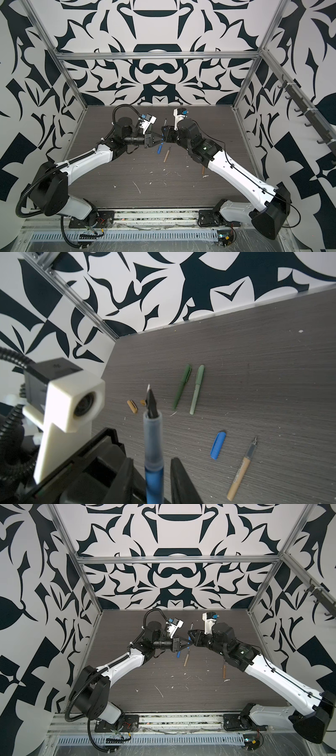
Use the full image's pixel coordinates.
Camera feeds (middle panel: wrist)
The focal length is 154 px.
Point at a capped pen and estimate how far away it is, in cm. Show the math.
Pixel: (182, 386)
Edge pixels: (174, 409), (190, 364)
Span in the image = √((190 − 174)² + (409 − 364)²) = 48 px
True span ≈ 13.8 cm
Distance = focal length × true span / span in the image = 154 × 13.8 / 48 = 44.3 cm
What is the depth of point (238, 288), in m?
0.464
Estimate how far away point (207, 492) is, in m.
0.319
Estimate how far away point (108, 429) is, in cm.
17.3
